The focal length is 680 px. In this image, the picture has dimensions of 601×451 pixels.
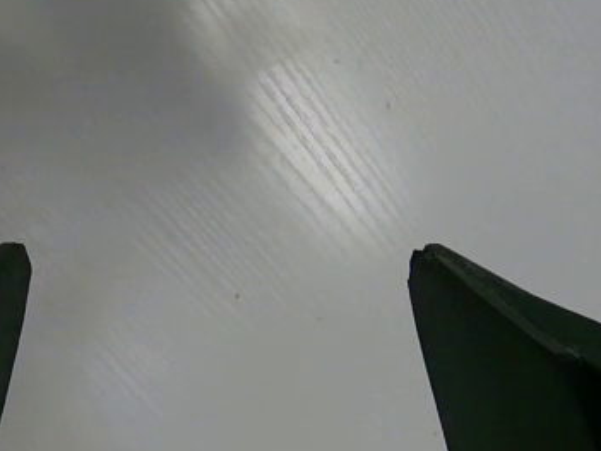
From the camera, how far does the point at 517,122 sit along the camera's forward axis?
0.311 meters

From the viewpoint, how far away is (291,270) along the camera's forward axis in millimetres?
312

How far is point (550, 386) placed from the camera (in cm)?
9.3

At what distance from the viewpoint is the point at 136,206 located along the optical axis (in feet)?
0.943

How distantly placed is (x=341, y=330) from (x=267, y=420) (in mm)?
58

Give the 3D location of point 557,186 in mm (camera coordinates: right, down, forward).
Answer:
(118, -19, 325)

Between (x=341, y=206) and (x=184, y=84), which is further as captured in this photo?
(x=341, y=206)

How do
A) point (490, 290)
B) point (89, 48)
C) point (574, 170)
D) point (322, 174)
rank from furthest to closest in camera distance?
1. point (574, 170)
2. point (322, 174)
3. point (89, 48)
4. point (490, 290)

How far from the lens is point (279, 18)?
273mm

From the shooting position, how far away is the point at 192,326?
1.022 ft

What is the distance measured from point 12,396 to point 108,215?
0.099m

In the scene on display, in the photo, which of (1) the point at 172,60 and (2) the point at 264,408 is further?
(2) the point at 264,408

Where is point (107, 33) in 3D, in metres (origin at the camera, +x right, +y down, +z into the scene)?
(-0.078, -0.077, 0.261)

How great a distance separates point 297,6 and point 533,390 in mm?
211

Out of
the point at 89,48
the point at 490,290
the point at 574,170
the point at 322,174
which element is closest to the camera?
the point at 490,290

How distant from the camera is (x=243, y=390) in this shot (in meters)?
0.328

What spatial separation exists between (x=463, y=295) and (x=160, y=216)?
192mm

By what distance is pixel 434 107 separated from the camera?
30.0cm

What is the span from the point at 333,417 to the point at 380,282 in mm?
74

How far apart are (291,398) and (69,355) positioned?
10.8 cm

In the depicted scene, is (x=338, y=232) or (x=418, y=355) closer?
(x=338, y=232)

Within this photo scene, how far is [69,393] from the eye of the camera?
0.310 m

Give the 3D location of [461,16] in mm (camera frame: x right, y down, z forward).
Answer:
(69, -90, 289)
